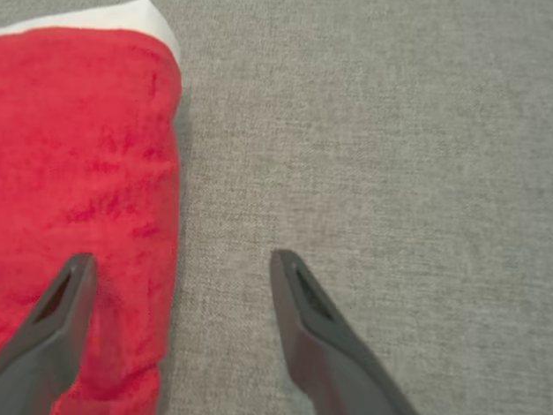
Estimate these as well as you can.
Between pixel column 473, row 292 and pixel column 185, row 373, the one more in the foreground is pixel column 185, row 373.
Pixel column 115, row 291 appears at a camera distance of 10.1 centimetres.
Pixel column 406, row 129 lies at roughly 15.8 centimetres from the camera.
